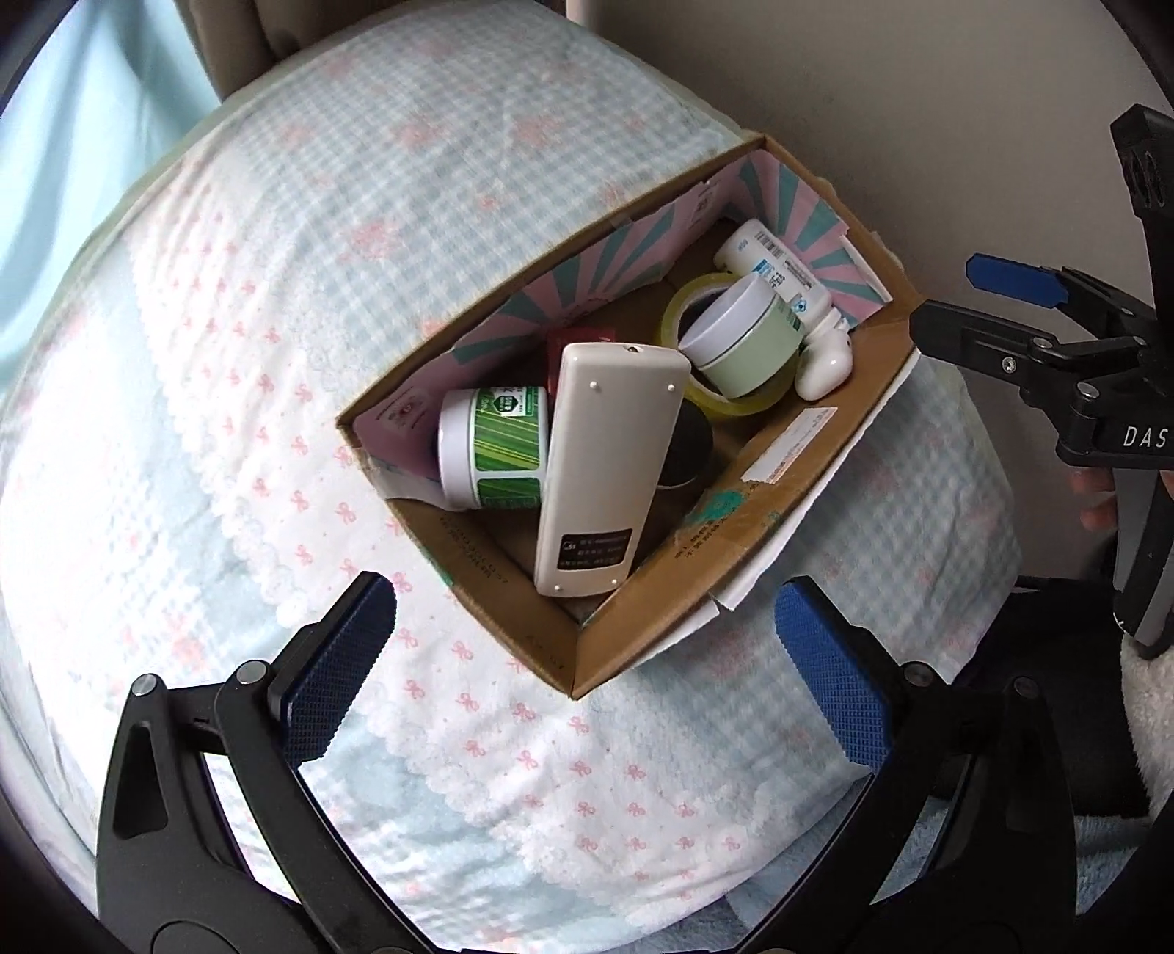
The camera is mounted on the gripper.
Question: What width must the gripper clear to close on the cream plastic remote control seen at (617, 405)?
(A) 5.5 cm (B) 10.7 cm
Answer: (A) 5.5 cm

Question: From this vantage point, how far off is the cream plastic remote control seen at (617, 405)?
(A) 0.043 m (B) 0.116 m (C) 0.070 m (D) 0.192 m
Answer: (D) 0.192 m

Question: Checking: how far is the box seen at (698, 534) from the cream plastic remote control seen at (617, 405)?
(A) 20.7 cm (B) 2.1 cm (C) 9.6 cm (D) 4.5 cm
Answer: (C) 9.6 cm

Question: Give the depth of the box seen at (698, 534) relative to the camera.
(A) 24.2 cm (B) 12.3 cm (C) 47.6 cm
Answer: (A) 24.2 cm

